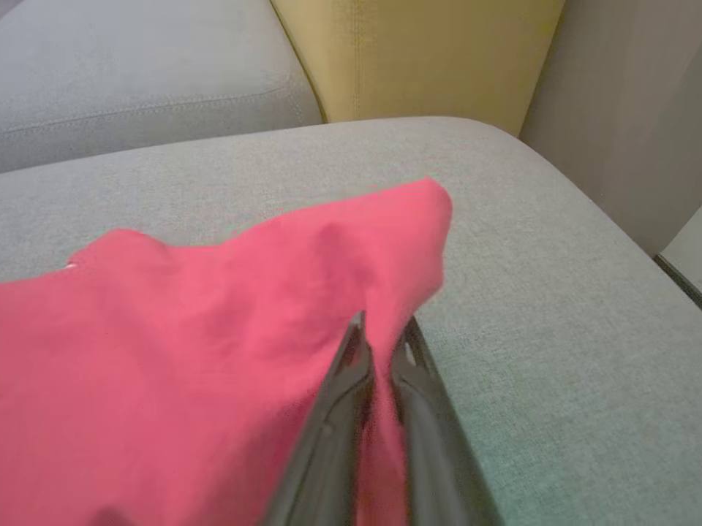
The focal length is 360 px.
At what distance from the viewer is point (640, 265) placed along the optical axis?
23.4 cm

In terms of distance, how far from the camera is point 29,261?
222 millimetres

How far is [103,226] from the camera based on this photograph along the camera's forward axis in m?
0.246

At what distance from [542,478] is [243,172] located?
0.279m

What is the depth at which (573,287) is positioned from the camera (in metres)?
0.213

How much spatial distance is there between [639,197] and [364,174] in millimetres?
454

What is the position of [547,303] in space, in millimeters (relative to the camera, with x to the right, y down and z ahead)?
(116, 24, 203)

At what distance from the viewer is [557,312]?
0.199 meters

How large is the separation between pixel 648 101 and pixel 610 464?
45.1 cm

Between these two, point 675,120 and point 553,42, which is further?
point 553,42

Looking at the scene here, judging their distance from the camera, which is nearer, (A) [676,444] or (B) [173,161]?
(A) [676,444]

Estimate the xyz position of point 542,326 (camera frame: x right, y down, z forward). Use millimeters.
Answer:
(107, 36, 192)

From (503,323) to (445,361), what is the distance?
0.143 feet

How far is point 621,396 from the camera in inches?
6.55

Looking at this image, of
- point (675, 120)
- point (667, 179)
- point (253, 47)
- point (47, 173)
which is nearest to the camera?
point (47, 173)

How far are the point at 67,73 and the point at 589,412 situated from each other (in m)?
0.669

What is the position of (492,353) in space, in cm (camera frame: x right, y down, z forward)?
(7.4, 4.8, 18.0)

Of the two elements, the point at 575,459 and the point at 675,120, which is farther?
the point at 675,120

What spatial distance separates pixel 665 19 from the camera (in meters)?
0.365

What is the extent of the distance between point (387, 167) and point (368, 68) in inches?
9.22

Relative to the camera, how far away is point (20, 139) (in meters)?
0.459

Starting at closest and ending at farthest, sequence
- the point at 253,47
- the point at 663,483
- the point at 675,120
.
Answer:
1. the point at 663,483
2. the point at 675,120
3. the point at 253,47

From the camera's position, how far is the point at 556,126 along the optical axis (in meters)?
0.532
